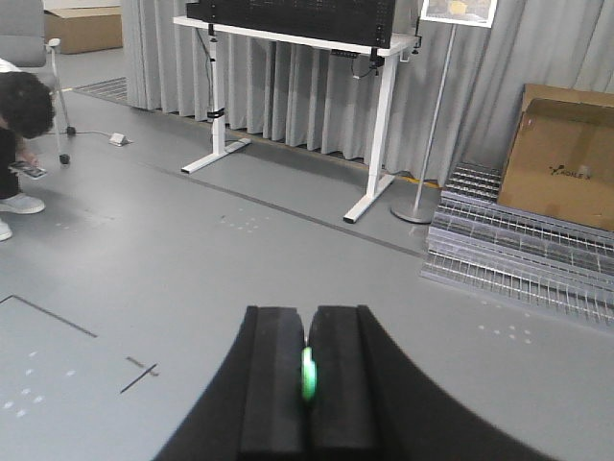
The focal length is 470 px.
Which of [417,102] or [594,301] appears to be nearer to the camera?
[594,301]

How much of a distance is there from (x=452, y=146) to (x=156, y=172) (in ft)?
5.485

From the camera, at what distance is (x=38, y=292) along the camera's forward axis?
172.3cm

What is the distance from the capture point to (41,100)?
1800 millimetres

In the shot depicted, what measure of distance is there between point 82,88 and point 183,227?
256.4 cm

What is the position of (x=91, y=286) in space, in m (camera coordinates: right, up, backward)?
(-0.795, -0.271, -1.771)

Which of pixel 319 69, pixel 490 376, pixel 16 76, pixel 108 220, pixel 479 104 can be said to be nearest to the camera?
pixel 490 376

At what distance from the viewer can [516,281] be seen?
6.498 ft

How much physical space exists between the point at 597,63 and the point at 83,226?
8.363 feet

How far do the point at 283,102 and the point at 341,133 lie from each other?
1.417ft

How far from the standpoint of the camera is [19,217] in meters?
2.163

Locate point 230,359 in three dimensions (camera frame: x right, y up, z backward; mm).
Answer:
(-15, -30, -97)

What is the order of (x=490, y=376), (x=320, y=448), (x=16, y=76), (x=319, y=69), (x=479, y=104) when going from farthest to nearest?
1. (x=319, y=69)
2. (x=479, y=104)
3. (x=16, y=76)
4. (x=490, y=376)
5. (x=320, y=448)

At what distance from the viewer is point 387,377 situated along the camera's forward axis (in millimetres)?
90

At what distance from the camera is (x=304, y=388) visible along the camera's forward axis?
3.64 inches

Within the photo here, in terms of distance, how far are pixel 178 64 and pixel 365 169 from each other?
5.056ft

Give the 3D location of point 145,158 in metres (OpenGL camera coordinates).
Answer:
(-0.961, 0.330, -2.847)

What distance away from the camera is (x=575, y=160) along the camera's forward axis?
6.424 ft

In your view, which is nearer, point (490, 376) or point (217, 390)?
point (217, 390)

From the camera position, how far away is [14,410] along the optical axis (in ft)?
4.225

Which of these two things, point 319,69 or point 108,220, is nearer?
point 108,220

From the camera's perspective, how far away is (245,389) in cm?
8.8

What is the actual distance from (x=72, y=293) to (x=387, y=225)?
1413mm
